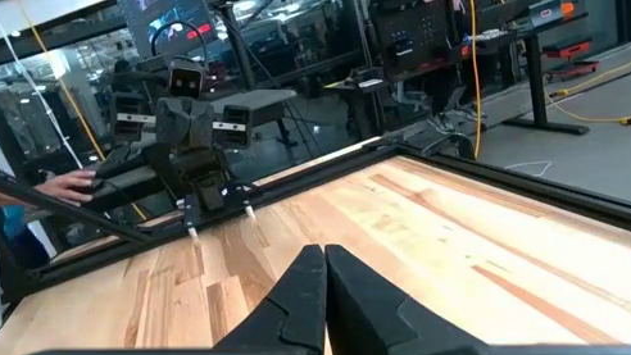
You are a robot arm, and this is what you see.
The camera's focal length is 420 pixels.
**Question:** In this picture, how far from the camera is point (387, 156) in centimeters? Round it.
**Answer:** 83

**Question:** In this picture, how far from the camera is point (559, 55) in centimeters? Round it.
**Answer:** 456

**Question:** In this picture, how far from the camera is point (243, 256) in centimeters? Round it.
**Answer:** 59

**Question:** In this picture, how far from the camera is point (555, 80) in centimeters? Round it.
**Answer:** 439

**Question:** In this picture, how far from the camera is point (535, 265) in centimeters? Round it.
**Answer:** 40

**Question:** In this picture, how far from the camera is point (39, 7) in centimeters? Round it.
**Answer:** 314

**Question:** What is the true 3D distance from point (387, 156) to point (559, 55) in centimeters? Round it.
**Answer:** 462

